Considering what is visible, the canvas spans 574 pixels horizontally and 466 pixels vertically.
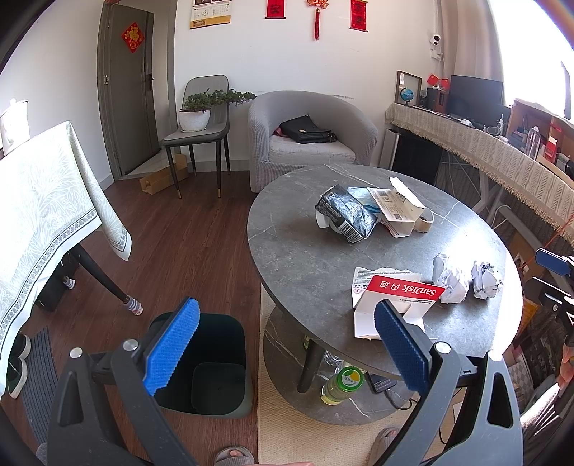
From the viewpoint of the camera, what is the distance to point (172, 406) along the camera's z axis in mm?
375

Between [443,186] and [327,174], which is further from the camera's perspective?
[443,186]

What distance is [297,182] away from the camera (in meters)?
0.395

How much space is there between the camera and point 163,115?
2.188m

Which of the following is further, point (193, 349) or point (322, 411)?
point (193, 349)

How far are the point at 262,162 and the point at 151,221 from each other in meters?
0.767

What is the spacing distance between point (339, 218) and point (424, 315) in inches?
5.74

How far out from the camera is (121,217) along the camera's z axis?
122.0 centimetres

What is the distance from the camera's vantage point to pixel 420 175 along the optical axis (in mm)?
1498

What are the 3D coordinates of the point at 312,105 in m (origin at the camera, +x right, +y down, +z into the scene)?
(0.193, -0.936, 1.356)

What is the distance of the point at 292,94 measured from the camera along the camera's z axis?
4.358 ft

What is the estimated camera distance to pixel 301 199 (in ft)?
1.133

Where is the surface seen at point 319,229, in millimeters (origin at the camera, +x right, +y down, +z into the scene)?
(45, -10, 285)

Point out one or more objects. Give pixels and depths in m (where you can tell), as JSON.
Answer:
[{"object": "dark green plastic bin", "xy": [215, 362], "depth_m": 0.580}, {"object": "torn red-and-white SanDisk card package", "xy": [395, 301]}, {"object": "pale green patterned tablecloth", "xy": [47, 200]}, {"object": "brown wooden floor", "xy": [187, 236], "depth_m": 1.076}, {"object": "beige fringed cloth", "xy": [466, 143]}]

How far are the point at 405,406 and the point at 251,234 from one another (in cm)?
59.7

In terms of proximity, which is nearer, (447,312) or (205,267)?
(447,312)

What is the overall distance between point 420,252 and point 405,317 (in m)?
0.115

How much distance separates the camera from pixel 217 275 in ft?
2.902
